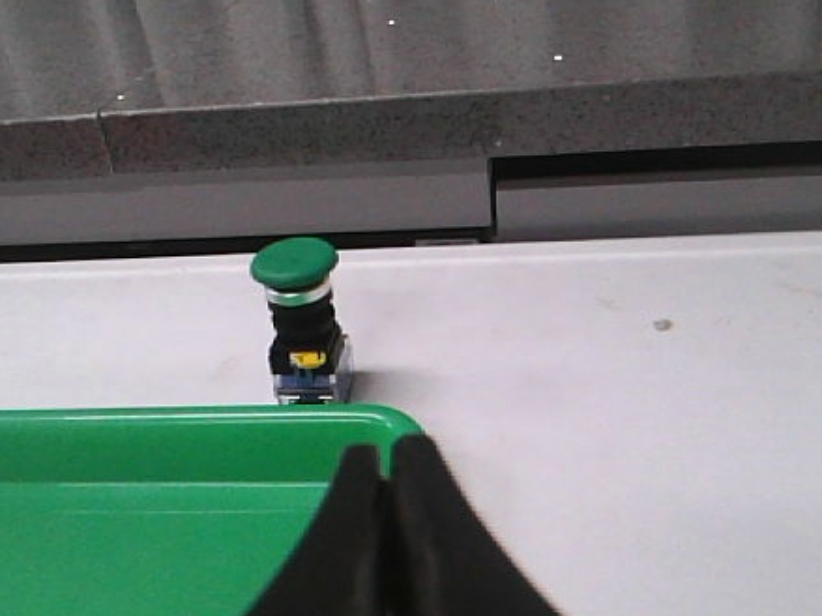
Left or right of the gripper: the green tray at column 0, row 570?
Left
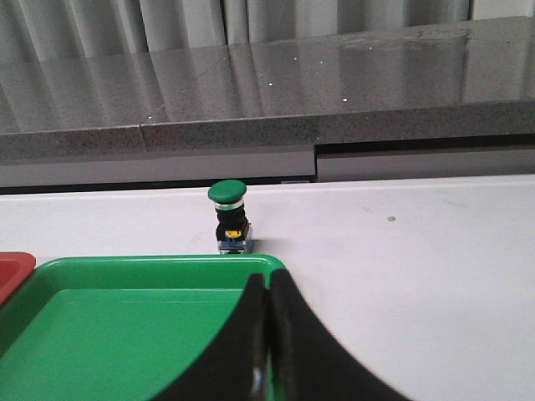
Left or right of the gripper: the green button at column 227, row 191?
Left
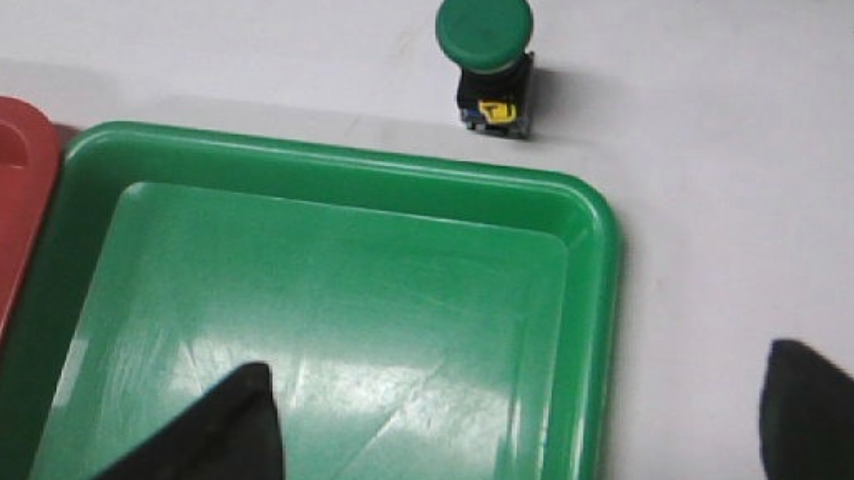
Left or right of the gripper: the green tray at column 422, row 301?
Left
